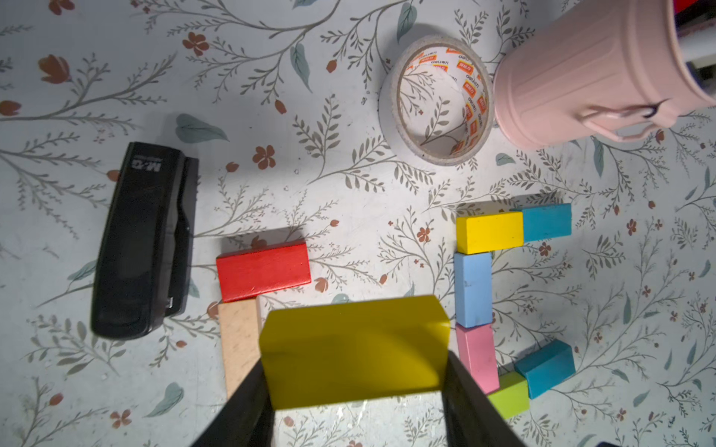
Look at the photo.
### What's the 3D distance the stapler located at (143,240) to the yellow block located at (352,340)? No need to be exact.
Close to 13 centimeters.

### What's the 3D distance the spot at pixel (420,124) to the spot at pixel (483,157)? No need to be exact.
Close to 7 centimeters.

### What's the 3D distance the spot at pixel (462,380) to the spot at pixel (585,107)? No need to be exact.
Close to 19 centimeters.

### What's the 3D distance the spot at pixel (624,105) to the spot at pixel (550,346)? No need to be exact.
Close to 22 centimeters.

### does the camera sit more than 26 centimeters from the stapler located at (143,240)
no

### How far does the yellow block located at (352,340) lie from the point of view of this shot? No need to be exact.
I'd say 8 centimeters.

